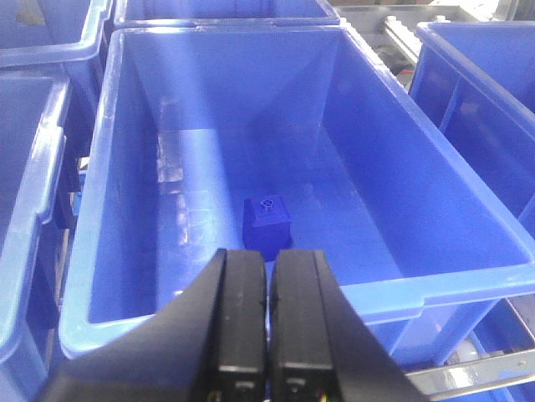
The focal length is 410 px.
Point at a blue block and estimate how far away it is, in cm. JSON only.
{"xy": [266, 217], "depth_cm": 45.9}
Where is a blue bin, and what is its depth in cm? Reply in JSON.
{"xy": [218, 117], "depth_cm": 68.8}
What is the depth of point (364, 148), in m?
0.576
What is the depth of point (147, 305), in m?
0.443
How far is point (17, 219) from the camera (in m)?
0.315
